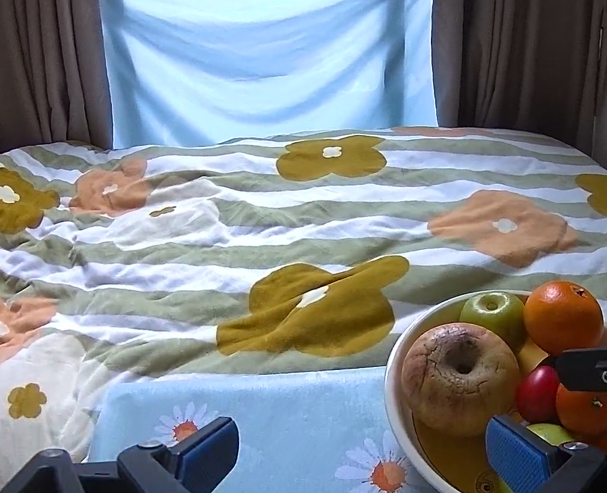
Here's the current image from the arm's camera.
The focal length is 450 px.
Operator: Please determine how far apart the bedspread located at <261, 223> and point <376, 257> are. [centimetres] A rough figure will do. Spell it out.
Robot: twenty-six centimetres
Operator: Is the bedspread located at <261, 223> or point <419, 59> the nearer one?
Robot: the bedspread located at <261, 223>
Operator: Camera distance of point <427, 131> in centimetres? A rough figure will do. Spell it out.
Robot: one hundred twenty-three centimetres
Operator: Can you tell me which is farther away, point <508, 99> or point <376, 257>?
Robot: point <508, 99>
